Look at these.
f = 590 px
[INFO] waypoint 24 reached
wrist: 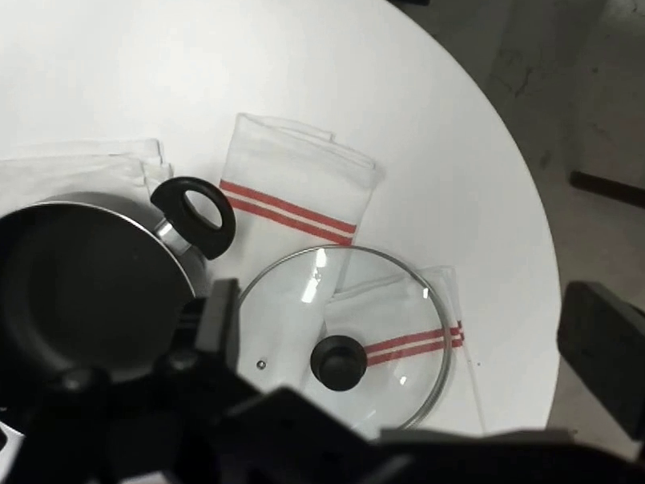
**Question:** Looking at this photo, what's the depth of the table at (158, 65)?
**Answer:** 23.4 inches.

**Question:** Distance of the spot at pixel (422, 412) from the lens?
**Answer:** 26.9 inches.

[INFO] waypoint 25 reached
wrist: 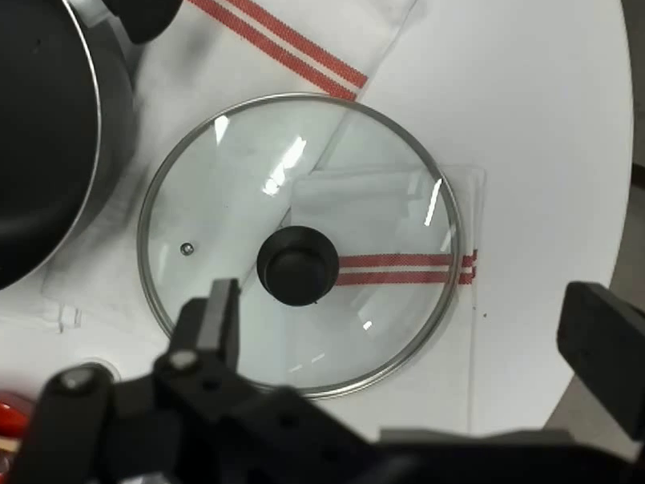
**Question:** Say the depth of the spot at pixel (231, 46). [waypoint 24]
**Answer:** 23.4 inches.

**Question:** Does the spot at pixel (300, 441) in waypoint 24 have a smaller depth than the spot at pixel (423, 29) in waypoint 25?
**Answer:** Yep.

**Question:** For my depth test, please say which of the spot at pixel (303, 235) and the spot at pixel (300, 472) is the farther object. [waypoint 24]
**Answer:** The spot at pixel (303, 235).

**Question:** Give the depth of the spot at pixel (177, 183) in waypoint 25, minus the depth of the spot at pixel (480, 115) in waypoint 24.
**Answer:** -6.9 inches.

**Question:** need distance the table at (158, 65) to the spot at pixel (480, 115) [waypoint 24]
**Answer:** 13.2 inches.

